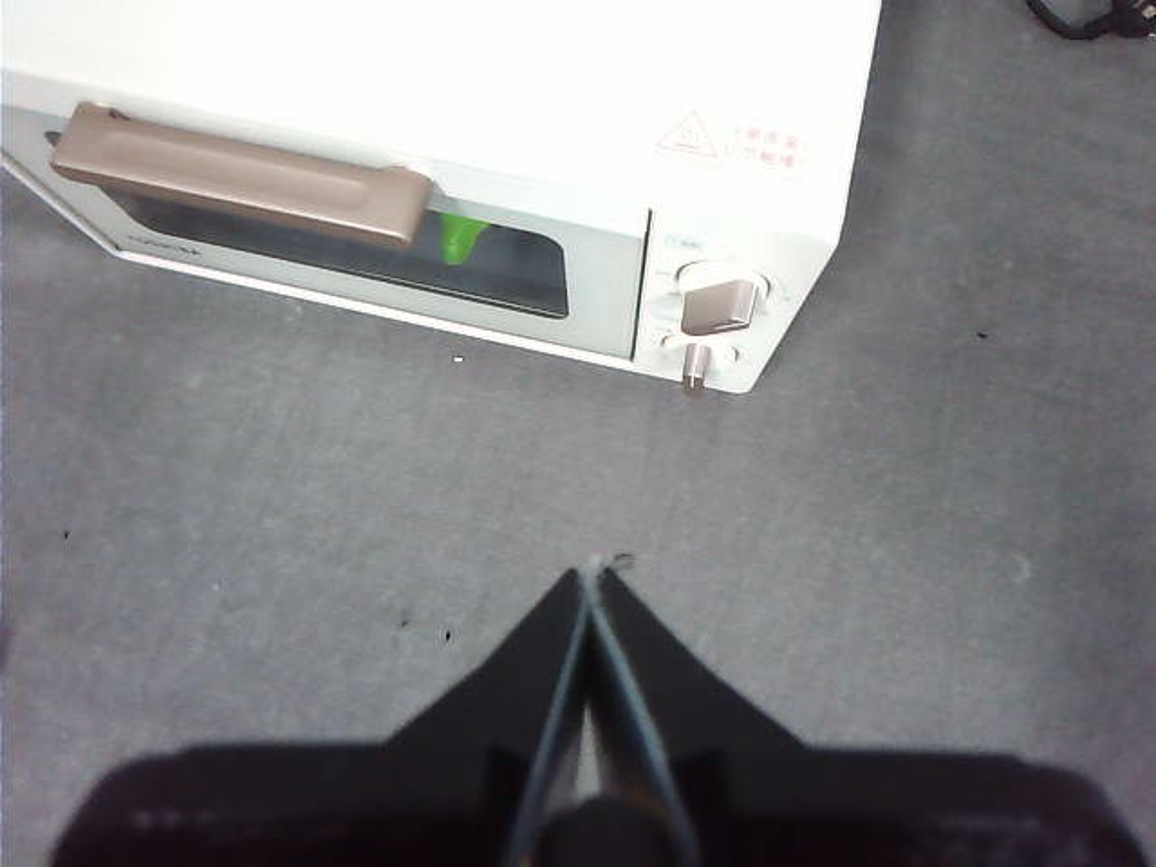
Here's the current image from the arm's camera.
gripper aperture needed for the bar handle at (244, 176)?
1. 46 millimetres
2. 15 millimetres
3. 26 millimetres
3.
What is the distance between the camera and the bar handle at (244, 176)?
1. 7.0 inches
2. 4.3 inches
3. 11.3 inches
3.
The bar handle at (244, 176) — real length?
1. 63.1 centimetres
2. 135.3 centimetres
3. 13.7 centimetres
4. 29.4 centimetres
3.
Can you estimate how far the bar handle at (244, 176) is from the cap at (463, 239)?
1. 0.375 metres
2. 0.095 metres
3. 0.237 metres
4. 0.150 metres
2.
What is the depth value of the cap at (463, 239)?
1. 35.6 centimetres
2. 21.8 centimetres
1.
